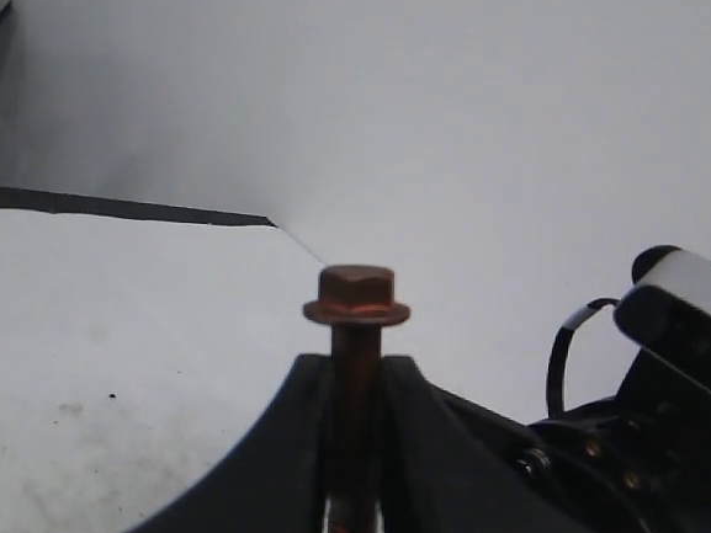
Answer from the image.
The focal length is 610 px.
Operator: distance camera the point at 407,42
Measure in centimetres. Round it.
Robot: I'd estimate 79 cm.
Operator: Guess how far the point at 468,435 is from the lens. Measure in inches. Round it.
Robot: The camera is 4 in from the point at 468,435.
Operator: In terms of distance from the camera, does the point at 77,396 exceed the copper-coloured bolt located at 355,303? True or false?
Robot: True
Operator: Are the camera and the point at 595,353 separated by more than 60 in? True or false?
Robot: False
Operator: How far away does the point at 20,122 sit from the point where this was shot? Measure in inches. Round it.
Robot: I'd estimate 49 in.
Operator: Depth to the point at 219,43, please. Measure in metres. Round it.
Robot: 0.98 m or so.
